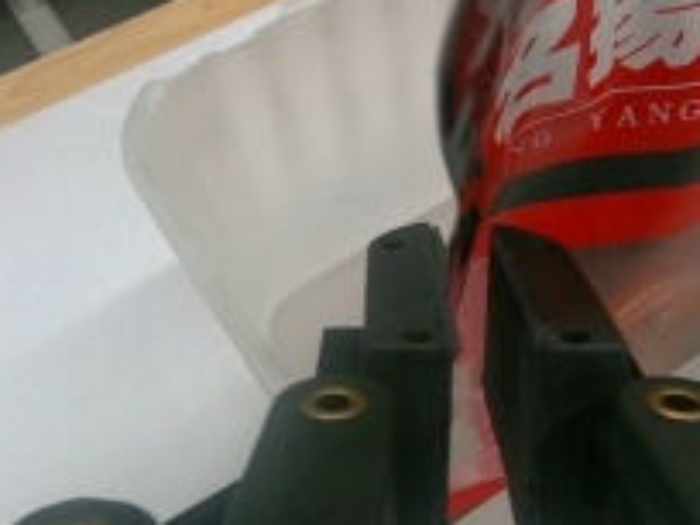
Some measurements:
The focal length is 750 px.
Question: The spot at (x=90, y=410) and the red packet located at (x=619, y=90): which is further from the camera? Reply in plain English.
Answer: That would be the spot at (x=90, y=410).

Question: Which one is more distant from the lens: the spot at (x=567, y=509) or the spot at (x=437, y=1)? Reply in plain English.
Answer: It's the spot at (x=437, y=1).

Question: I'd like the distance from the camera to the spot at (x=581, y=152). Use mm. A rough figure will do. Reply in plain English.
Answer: Its depth is about 93 millimetres.

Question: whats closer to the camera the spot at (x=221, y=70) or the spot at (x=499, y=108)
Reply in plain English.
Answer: Pretty sure it's the spot at (x=499, y=108).

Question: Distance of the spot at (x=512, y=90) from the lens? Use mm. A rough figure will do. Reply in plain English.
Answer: That's 86 millimetres.

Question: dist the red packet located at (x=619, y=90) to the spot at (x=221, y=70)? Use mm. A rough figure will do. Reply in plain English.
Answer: Just about 82 millimetres.

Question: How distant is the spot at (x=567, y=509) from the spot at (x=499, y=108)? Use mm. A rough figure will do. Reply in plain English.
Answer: Estimated: 46 millimetres.

